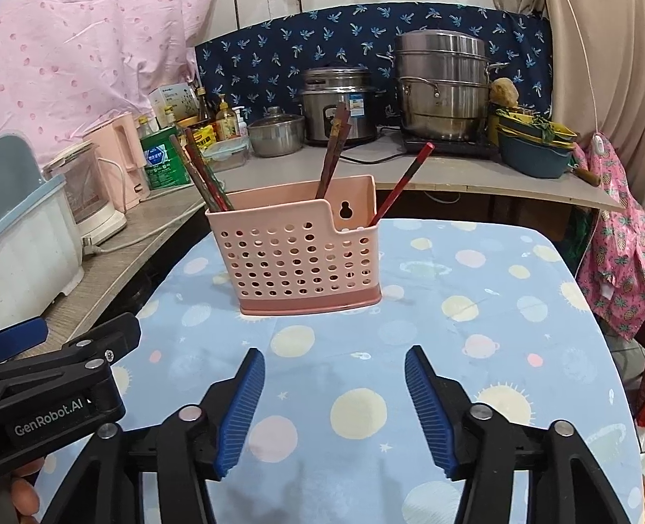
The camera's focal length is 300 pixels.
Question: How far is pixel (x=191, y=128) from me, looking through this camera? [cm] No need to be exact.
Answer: 91 centimeters

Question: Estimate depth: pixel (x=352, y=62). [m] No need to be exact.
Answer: 0.94 meters

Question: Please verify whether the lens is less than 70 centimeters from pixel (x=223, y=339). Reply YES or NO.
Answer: YES

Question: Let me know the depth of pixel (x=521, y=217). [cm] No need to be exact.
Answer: 68 centimeters

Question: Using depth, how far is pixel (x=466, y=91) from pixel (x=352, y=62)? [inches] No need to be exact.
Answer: 20 inches

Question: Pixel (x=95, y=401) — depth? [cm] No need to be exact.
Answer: 7 centimeters

